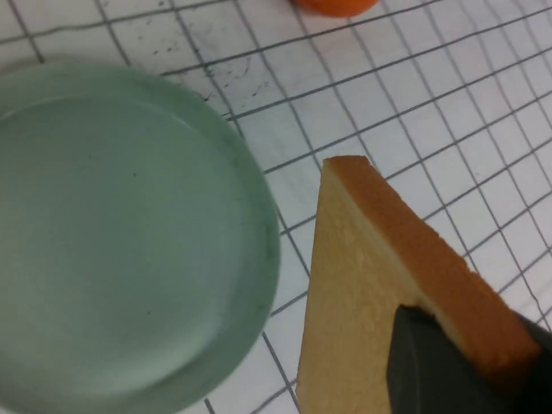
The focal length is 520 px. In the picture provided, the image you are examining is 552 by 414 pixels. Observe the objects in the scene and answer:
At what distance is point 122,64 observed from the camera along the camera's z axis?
31.1 centimetres

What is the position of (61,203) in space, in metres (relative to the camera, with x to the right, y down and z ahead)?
(-0.110, -0.002, 0.263)

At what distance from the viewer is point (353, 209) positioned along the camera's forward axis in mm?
164

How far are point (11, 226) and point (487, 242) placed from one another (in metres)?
0.360

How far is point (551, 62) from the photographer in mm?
566

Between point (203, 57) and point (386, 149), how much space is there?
15.9 cm

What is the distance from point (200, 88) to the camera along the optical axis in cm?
33.5

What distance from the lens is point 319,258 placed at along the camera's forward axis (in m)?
0.200

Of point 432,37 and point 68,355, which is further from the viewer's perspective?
point 432,37

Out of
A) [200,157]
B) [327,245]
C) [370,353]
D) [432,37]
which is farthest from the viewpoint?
[432,37]

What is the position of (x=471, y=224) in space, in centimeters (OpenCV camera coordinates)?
(16.0, 1.5, 43.8)

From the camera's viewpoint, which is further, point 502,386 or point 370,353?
point 370,353

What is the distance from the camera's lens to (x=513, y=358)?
96 mm

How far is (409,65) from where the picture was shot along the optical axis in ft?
1.500

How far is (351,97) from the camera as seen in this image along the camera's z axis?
16.07 inches

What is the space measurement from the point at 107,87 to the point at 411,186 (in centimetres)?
24.3

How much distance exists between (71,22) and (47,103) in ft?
0.201

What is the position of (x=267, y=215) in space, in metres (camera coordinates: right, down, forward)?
(-0.005, 0.005, 0.313)

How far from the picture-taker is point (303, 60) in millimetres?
393

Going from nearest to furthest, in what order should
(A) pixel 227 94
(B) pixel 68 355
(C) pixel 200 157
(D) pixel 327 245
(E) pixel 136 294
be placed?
(D) pixel 327 245 → (B) pixel 68 355 → (E) pixel 136 294 → (C) pixel 200 157 → (A) pixel 227 94

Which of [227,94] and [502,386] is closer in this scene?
[502,386]

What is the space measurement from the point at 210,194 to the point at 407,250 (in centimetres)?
19.0

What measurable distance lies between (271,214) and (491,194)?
24.3 centimetres
